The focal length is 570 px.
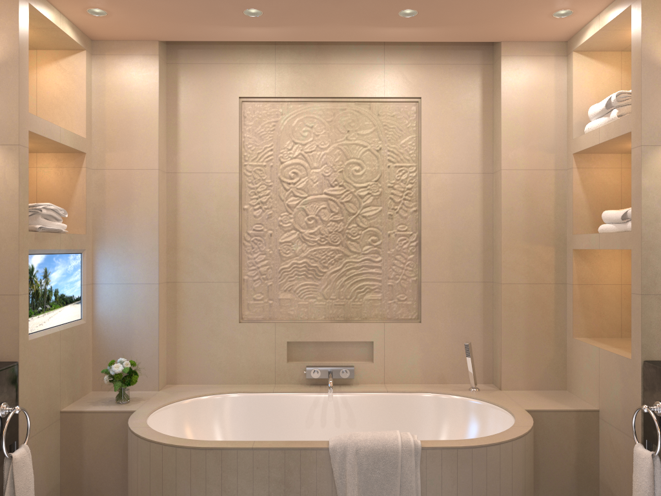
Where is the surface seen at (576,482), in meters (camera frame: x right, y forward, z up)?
(1.22, 2.84, -1.16)

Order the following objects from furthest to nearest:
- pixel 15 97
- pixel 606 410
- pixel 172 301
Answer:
pixel 172 301
pixel 606 410
pixel 15 97

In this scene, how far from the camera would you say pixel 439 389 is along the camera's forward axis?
10.6ft

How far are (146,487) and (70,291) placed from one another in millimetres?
1120

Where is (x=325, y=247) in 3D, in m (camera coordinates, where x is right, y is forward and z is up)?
(-0.03, 3.38, 0.00)

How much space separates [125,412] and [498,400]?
190 cm

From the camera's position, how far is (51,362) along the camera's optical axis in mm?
2726

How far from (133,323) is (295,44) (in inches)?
73.0

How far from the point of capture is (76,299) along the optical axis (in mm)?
3045

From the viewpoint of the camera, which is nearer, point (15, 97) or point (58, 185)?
point (15, 97)

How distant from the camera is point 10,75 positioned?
2.44 m

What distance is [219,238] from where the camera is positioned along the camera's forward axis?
3.35 metres

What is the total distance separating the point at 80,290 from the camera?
309 cm

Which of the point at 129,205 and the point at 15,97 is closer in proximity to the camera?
the point at 15,97

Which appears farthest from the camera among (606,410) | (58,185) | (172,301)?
(172,301)

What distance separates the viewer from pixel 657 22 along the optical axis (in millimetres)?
2459

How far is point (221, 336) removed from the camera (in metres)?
3.35

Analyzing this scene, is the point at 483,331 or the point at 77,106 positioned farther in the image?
the point at 483,331

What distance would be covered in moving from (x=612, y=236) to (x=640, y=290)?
34 centimetres

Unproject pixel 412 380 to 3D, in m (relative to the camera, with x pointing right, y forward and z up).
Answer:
(0.48, 3.36, -0.78)

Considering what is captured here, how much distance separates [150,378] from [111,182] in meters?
1.12

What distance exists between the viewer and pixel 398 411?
3171 mm

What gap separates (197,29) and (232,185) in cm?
86
